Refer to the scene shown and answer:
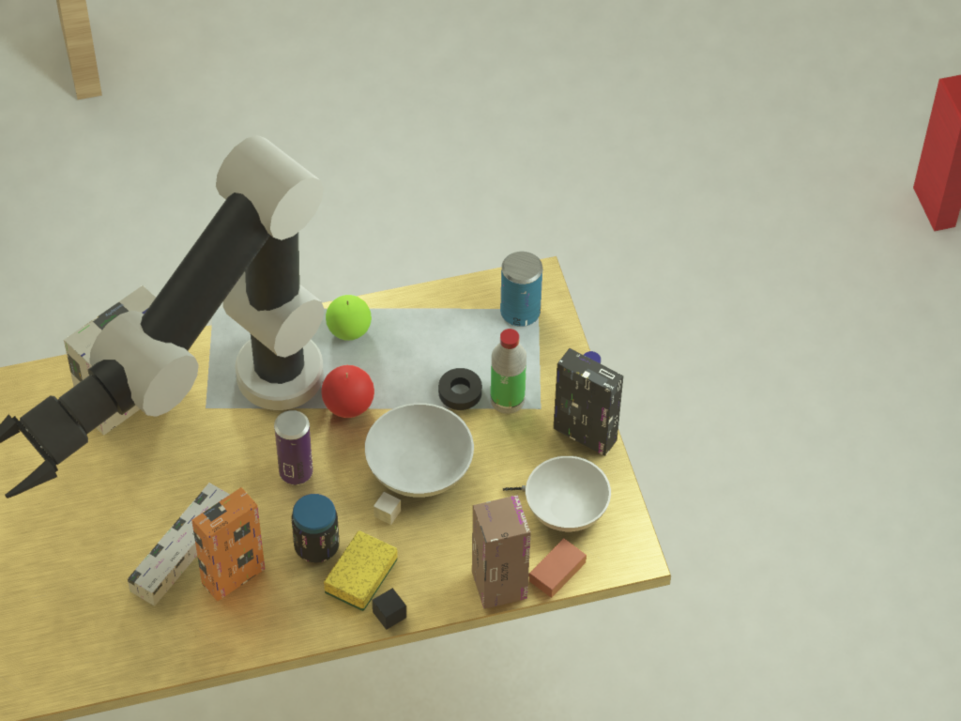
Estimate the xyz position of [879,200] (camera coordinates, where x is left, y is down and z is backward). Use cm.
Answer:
(-81.0, -32.5, -489.9)

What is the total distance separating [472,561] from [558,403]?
0.979ft

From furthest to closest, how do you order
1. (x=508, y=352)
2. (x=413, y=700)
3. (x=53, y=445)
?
(x=413, y=700) > (x=508, y=352) > (x=53, y=445)

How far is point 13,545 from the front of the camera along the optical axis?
3682 millimetres

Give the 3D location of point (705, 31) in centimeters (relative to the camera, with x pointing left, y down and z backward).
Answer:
(-48.1, -70.4, -517.2)

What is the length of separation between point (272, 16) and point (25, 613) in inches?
76.47

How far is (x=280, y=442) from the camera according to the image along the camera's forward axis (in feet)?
12.025

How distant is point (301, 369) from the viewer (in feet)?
12.578

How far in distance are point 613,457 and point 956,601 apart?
2.955ft

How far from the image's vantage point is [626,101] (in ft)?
16.570

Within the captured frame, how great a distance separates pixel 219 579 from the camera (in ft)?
11.768

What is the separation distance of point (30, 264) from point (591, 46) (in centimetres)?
127.7

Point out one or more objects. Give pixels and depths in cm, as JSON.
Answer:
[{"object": "bottle", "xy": [508, 374], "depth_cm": 374.9}, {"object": "bowl", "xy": [419, 450], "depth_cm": 378.9}]

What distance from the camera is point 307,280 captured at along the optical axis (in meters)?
4.763

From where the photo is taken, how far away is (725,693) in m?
4.233

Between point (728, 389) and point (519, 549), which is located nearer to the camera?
point (519, 549)

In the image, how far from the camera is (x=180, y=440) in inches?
149.59

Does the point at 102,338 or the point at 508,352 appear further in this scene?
the point at 508,352
